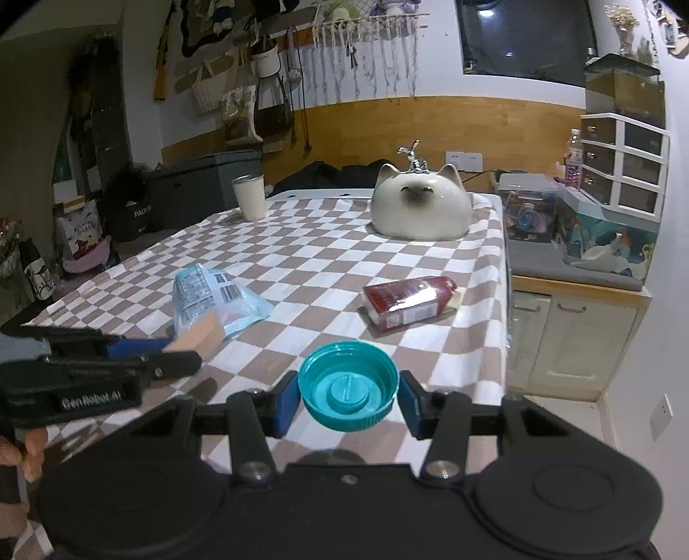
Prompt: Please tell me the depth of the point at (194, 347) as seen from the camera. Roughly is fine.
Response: Estimated at 20 centimeters.

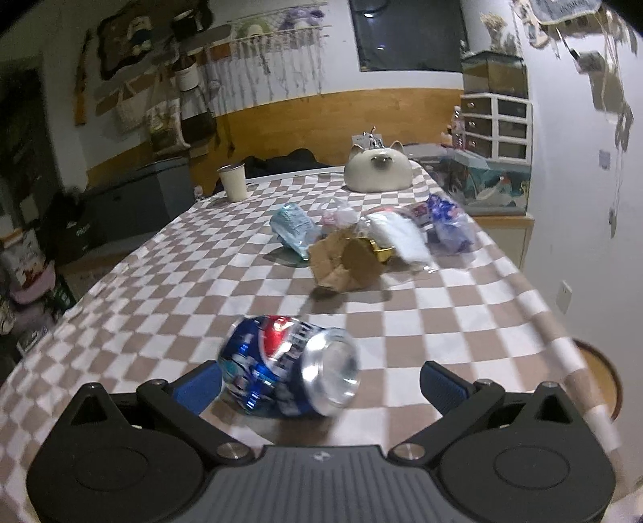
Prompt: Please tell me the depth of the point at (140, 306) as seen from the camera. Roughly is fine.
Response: Estimated at 39 centimeters.

